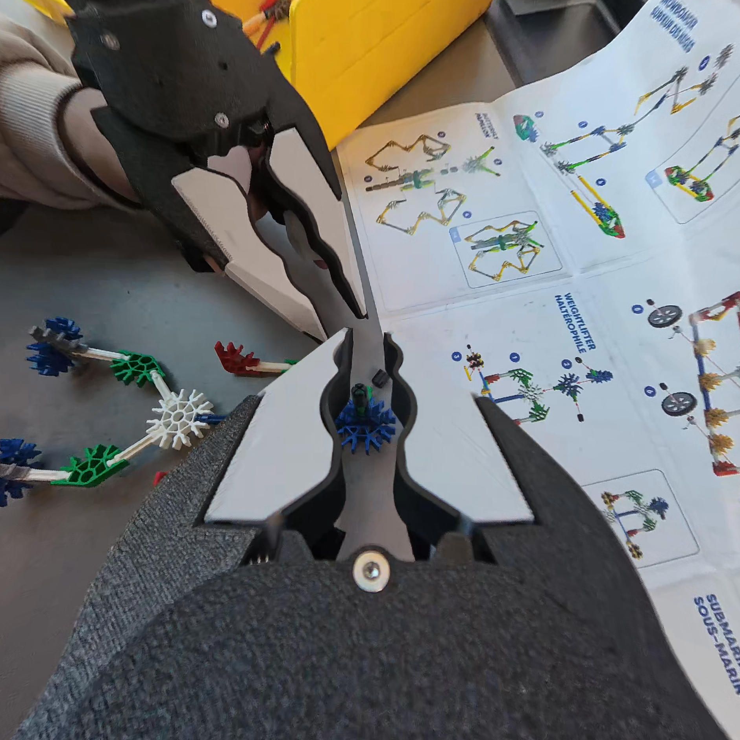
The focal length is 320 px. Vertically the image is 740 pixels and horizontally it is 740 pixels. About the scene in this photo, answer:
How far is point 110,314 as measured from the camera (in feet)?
0.77

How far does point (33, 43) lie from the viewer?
0.652 feet

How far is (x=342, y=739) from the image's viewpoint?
1.46 inches

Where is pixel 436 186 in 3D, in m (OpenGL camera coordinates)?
(0.054, 0.150, -0.257)

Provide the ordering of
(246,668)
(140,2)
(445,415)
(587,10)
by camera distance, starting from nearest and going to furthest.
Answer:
1. (246,668)
2. (445,415)
3. (140,2)
4. (587,10)

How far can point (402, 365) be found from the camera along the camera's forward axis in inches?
4.36

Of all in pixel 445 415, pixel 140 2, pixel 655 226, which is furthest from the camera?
pixel 655 226

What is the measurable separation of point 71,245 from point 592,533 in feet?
1.21

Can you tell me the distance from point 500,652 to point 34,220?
408mm

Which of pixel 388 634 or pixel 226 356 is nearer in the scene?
pixel 388 634

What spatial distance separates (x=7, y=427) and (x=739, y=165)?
1.568 feet

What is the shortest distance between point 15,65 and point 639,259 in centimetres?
40.8

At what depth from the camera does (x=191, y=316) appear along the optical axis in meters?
0.23

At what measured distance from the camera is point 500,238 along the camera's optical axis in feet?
0.78

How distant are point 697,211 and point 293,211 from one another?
0.827 ft

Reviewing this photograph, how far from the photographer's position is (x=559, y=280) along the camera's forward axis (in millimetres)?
226

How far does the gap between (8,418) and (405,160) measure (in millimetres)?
348

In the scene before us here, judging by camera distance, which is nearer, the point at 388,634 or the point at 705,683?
the point at 388,634

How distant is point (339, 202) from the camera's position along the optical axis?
0.576ft

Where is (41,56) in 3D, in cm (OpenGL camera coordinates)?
(-20.3, 19.4, -19.5)

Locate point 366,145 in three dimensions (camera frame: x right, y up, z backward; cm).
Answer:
(-0.3, 19.7, -27.5)

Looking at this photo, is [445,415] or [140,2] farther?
[140,2]

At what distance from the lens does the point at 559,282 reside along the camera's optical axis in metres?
0.23
